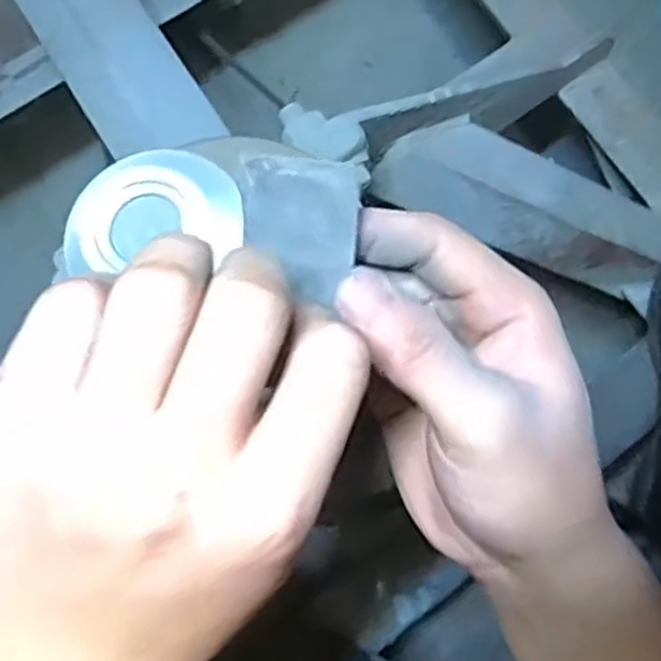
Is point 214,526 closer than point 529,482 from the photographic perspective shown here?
Yes

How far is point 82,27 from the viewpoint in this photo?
0.602m

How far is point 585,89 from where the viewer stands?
674 millimetres

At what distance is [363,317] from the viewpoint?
0.226m

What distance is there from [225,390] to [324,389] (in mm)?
25

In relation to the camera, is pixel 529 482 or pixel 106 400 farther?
pixel 529 482

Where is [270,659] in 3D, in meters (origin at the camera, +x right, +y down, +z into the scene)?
(-0.037, 0.233, 0.648)

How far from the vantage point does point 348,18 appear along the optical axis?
3.135 feet

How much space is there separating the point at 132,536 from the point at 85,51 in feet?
1.689

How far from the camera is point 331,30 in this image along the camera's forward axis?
37.83 inches

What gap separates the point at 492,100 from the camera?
555mm

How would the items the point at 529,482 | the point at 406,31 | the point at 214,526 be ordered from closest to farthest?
the point at 214,526, the point at 529,482, the point at 406,31

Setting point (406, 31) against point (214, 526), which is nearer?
point (214, 526)

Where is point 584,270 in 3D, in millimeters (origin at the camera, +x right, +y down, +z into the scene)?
(214, -51, 641)

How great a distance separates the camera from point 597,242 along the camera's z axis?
1.989ft

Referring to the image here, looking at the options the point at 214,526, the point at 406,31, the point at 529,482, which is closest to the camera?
the point at 214,526

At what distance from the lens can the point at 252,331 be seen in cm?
18.4

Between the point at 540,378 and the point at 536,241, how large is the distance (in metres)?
0.398

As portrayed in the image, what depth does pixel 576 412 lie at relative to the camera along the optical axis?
237mm

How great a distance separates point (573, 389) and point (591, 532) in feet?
0.153

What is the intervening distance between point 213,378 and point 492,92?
42.9 cm

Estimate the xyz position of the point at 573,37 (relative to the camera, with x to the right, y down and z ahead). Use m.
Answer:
(0.216, -0.262, 0.648)
